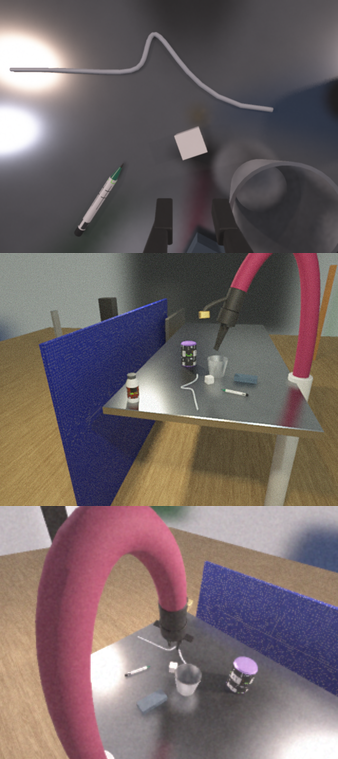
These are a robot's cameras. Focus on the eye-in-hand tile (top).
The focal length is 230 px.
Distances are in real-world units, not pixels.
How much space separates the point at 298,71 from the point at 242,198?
0.490 ft

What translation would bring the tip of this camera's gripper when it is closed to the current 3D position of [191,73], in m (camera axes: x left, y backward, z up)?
(-0.013, -0.128, 0.101)

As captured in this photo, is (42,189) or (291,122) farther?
(42,189)

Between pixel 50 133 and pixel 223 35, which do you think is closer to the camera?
pixel 223 35

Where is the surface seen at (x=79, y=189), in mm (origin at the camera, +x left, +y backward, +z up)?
(108, -278, -76)

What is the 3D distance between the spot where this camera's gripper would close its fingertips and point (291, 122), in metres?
0.177

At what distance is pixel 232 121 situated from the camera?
0.252 meters

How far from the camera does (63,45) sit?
0.893 feet

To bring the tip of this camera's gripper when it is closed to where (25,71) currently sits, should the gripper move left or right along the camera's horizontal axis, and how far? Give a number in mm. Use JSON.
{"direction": "left", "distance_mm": 185}

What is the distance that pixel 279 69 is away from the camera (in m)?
0.244

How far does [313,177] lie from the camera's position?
0.184 m

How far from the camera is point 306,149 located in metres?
0.244

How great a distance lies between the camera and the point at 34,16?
275 mm

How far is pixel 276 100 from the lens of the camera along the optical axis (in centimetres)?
24.6

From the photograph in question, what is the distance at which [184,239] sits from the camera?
0.266 meters

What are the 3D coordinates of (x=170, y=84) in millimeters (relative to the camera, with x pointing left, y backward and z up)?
(-2, -259, 47)

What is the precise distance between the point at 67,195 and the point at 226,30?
267 millimetres

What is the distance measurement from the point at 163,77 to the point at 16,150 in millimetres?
205

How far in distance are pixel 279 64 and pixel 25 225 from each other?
0.358m

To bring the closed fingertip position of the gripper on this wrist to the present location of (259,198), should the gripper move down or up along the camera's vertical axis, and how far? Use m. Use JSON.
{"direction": "down", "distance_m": 0.036}

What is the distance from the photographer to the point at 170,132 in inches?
10.29

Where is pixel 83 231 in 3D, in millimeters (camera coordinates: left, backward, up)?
(104, -280, -128)

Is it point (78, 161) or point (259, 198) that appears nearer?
point (259, 198)

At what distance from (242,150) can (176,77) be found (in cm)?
11.0

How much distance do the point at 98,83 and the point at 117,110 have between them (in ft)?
0.127
